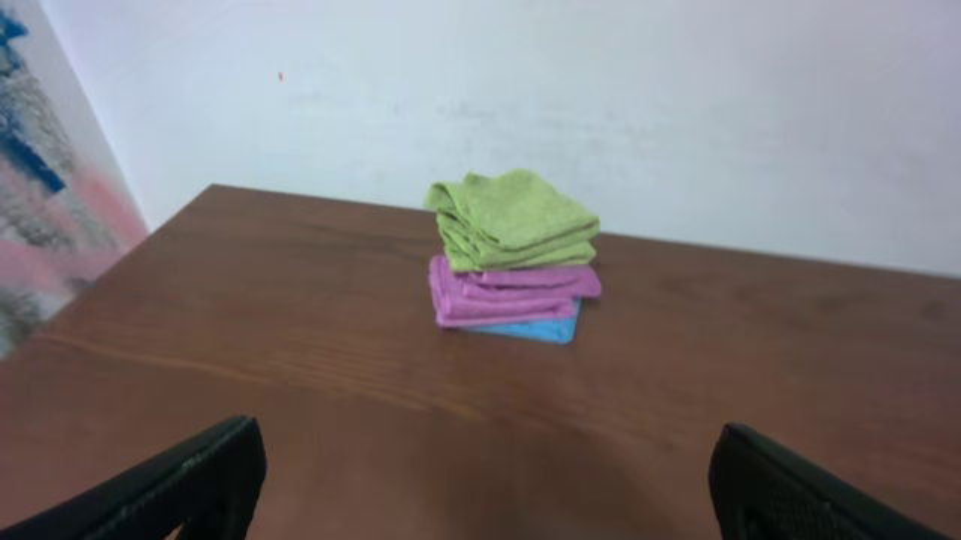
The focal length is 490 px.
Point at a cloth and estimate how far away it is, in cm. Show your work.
Location: (512, 225)
Opposite edges: (439, 224), (591, 214)
Span in pixels = √((591 - 439)² + (224 - 214)²) = 152 px
True span ≈ 16.8 cm
Depth = focal length × true span / span in pixels = 490 × 16.8 / 152 = 54.2 cm
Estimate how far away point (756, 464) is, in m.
0.080
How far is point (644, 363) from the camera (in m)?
0.531
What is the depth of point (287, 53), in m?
0.677
